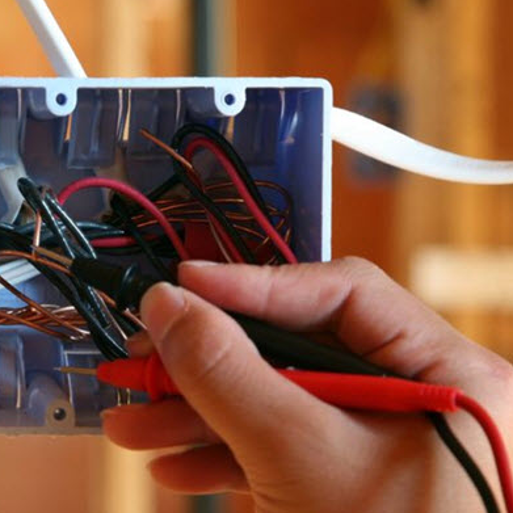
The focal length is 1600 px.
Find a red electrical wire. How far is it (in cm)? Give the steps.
Position in the image: (135, 198)
Edges: (79, 179), (188, 253)
Apparent size = sqrt((188 - 79)^2 + (253 - 179)^2) = 132 px
Real size: about 3.6 cm
Depth = focal length * real size / apparent size = 1600 * 3.6 / 132 = 43.6 cm
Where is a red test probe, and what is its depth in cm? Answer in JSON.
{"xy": [378, 400], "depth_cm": 38.3}
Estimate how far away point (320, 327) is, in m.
0.414
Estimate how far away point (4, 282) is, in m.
0.439
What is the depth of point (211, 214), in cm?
44.4
